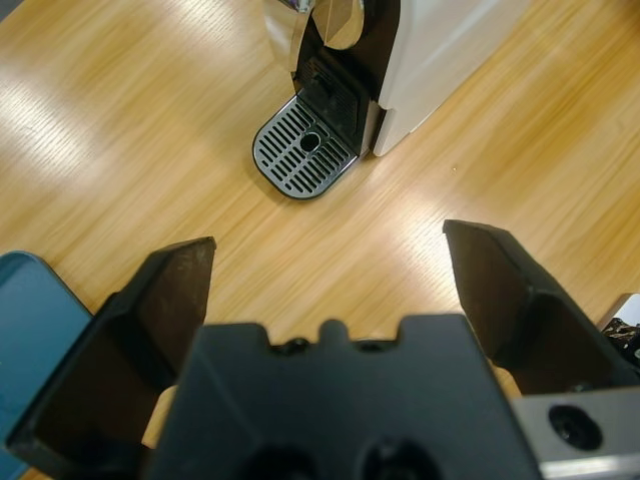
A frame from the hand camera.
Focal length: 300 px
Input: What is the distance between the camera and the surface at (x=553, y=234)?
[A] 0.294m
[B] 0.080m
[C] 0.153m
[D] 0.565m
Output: [A]
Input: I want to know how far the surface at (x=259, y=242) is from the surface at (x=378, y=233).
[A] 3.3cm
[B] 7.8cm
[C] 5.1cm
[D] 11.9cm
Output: [D]
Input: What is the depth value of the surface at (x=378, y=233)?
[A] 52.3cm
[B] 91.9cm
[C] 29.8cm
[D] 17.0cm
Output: [C]
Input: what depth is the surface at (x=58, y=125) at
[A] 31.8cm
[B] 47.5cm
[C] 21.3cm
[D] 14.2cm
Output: [A]
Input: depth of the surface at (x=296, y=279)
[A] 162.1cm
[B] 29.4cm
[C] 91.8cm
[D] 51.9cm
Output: [B]
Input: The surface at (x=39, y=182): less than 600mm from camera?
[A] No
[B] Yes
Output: [B]
